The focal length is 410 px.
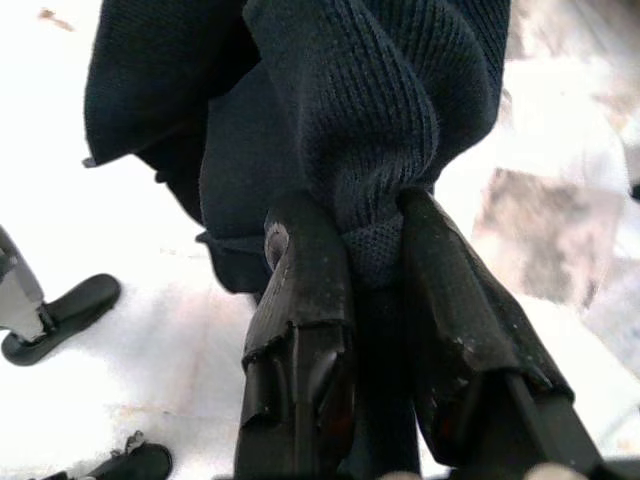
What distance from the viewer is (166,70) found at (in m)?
0.14

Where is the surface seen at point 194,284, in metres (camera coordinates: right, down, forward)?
(-0.229, 0.094, 0.741)

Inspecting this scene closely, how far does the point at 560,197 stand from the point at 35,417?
1.12 m

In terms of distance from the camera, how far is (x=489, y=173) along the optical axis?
93.5cm

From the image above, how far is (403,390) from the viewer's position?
0.07 meters

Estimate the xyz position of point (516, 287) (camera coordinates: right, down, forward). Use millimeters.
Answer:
(408, 113, 842)

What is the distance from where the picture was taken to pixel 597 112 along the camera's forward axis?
3.503 ft

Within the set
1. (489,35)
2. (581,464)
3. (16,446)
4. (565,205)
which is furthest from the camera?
(565,205)

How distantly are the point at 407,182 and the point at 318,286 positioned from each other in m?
0.03

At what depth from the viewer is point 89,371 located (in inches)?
26.16

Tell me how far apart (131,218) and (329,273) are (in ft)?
2.60

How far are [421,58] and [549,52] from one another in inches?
51.56

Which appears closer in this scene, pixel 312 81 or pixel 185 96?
pixel 312 81

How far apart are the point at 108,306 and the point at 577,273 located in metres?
0.94

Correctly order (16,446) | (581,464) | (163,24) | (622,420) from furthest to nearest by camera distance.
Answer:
(622,420), (16,446), (163,24), (581,464)

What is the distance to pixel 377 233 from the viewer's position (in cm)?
7.4

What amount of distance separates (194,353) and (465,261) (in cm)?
70.5

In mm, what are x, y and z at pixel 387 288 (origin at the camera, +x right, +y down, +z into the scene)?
(12, 10, 74)

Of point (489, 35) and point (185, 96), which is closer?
point (489, 35)

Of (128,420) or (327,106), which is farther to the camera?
(128,420)

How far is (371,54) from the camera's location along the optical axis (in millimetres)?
66

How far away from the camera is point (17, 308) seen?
0.47m

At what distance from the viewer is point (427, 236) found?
72mm
